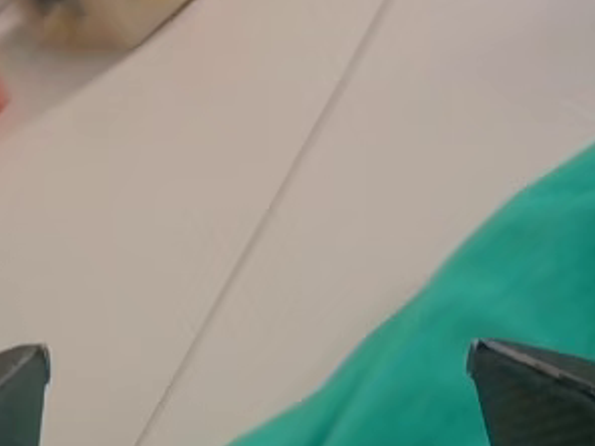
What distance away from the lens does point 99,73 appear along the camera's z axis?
1.754ft

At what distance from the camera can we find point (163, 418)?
0.841ft

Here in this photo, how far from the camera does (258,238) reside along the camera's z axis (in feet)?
1.085

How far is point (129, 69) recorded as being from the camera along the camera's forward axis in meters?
0.522

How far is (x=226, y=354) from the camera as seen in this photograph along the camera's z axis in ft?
0.904

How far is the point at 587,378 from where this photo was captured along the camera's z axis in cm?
8.3
